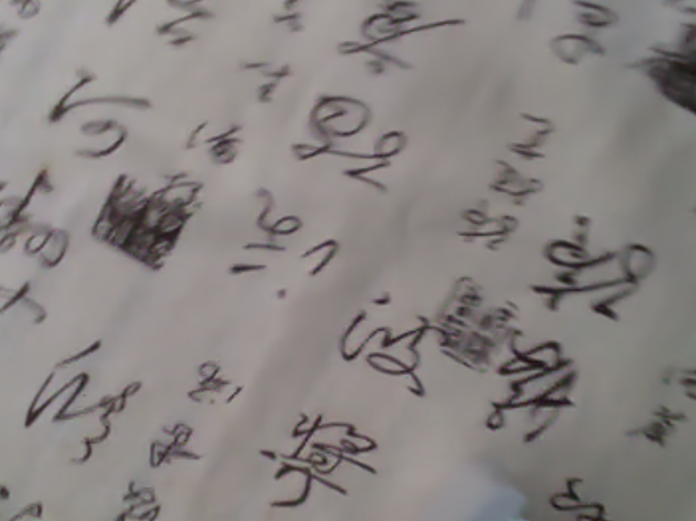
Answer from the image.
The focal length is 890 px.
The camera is 359 mm above the table.
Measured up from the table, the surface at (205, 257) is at 0 mm.
